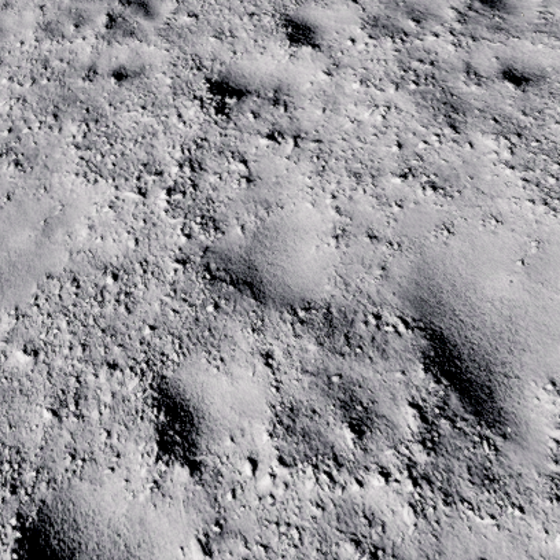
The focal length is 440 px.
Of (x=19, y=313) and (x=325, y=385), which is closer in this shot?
(x=325, y=385)

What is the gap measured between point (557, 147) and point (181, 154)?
10.9 ft

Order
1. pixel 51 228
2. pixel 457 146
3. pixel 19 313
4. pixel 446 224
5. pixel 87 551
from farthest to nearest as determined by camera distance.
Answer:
pixel 51 228 > pixel 19 313 > pixel 457 146 > pixel 446 224 > pixel 87 551

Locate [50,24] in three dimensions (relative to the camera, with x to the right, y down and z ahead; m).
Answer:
(-2.83, -3.20, 5.96)

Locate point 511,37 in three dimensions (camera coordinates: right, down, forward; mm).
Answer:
(2264, -2357, 4110)

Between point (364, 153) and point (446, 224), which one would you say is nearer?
point (446, 224)

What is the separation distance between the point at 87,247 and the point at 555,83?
173 inches

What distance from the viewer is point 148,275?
3754mm

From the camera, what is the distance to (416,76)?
4.13 meters

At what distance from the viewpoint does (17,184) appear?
4657mm

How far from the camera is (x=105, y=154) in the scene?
15.1 feet

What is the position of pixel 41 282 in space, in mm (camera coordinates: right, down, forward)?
(-1992, 23, 3993)

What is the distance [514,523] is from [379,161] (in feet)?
9.29

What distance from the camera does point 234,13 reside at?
5259 millimetres

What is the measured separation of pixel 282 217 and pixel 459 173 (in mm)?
1505

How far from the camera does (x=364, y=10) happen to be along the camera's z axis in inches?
188

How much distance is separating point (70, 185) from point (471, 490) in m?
4.28

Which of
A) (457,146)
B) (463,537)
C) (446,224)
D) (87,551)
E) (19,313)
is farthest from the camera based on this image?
(19,313)

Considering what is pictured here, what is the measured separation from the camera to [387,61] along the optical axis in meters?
4.32

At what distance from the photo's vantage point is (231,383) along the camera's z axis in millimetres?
3130

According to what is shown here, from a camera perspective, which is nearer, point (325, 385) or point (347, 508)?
point (347, 508)

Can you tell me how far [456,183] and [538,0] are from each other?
8.28ft

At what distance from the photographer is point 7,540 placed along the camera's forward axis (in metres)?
2.98
